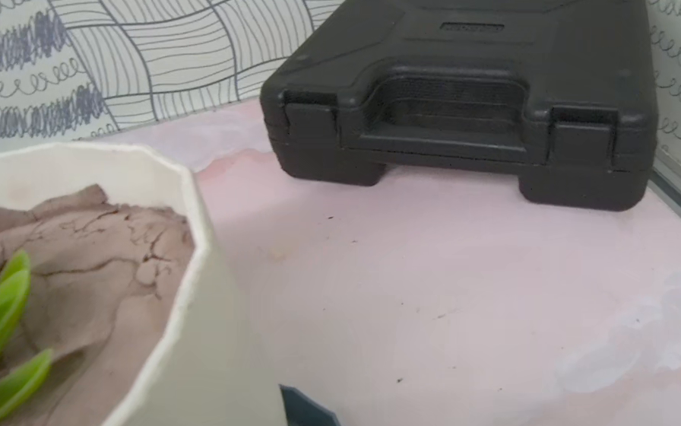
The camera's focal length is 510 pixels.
> If I'm looking through this camera, how far away is pixel (222, 137)? Round it. Reply in plain English.
42 cm or so.
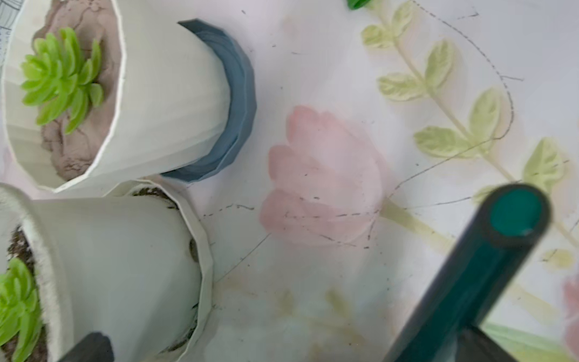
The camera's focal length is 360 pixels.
> If I'm looking through this camera, how far away is pixel (327, 42)? Round it. Reply in plain English.
27 cm or so.
